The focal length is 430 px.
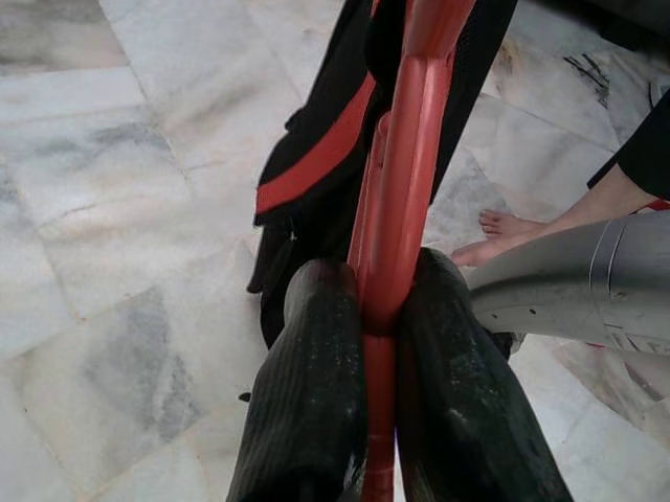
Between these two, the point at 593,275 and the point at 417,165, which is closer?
the point at 417,165

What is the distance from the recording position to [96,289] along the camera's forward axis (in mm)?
740

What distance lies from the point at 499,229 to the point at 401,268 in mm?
978

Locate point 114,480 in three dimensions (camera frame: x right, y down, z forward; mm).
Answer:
(-343, 344, 639)

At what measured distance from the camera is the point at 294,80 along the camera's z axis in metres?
1.026

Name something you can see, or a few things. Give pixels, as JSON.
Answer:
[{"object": "red hanger", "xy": [403, 158]}]

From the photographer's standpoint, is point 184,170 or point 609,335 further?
point 184,170

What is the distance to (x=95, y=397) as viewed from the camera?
2.218 feet

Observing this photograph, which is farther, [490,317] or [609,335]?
[490,317]

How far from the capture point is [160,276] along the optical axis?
0.774m

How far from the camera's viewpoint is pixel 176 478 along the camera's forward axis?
2.153 feet

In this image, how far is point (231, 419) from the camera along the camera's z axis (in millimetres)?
707

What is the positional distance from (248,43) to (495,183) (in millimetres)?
701

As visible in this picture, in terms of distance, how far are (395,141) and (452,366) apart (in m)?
0.037

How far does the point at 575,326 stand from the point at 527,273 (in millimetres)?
55

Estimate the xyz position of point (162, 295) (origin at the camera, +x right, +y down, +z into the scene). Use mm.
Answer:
(-321, 77, 761)

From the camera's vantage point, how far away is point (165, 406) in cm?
69.2

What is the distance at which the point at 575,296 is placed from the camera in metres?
0.317
